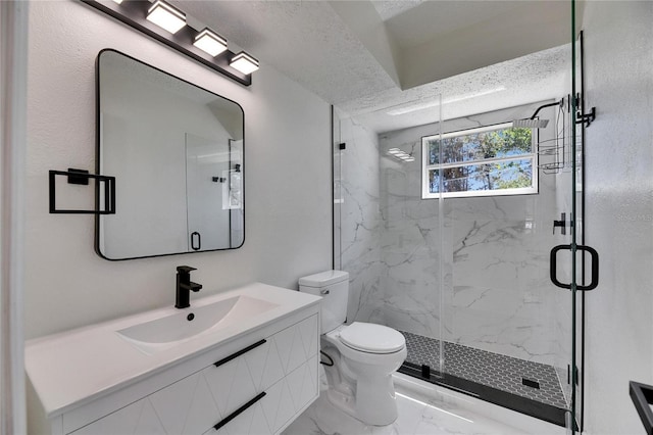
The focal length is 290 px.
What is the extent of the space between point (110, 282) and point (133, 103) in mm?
752

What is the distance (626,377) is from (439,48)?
209 centimetres

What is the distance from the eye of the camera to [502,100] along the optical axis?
7.99 ft

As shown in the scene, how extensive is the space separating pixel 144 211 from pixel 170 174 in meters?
0.21

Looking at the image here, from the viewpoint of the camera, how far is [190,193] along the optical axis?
4.75ft

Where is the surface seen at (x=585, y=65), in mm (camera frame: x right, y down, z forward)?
(1285, -753, 1437)

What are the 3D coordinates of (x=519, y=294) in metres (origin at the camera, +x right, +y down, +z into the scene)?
(1.68, 0.67, 2.52)

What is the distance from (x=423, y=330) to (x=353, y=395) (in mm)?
1223

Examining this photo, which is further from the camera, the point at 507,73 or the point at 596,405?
the point at 507,73

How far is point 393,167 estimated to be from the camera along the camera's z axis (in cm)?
293

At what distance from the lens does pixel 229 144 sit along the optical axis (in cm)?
163

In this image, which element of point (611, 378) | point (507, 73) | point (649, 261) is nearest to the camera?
point (649, 261)

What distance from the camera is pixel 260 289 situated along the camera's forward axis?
1630 mm

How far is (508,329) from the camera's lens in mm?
2555

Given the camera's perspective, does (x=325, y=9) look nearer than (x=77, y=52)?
No

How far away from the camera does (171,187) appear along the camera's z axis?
1371mm

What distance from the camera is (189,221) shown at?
1.44m

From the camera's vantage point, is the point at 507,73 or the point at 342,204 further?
the point at 342,204

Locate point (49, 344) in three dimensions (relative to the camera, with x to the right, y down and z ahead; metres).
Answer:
(-0.90, 0.41, 0.94)

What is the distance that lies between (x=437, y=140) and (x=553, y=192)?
1.04 metres

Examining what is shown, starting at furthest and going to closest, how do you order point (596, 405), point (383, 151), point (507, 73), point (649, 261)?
point (383, 151), point (507, 73), point (596, 405), point (649, 261)

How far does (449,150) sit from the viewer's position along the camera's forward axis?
2.88m

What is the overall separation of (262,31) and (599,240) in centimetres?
187
